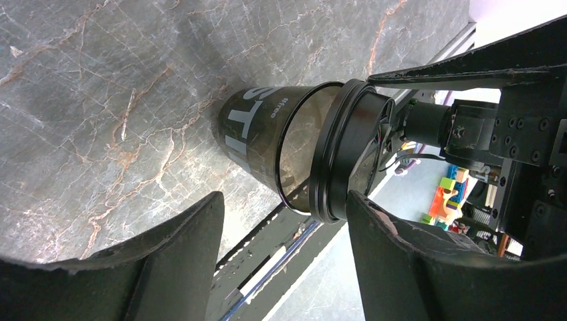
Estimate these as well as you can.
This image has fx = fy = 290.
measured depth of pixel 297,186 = 16.4 centimetres
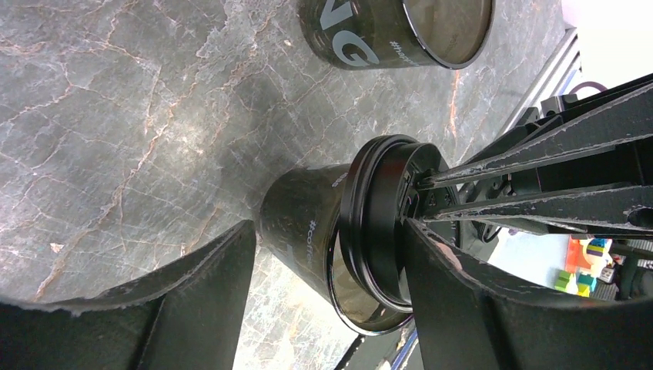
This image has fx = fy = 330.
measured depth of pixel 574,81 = 56.5 centimetres
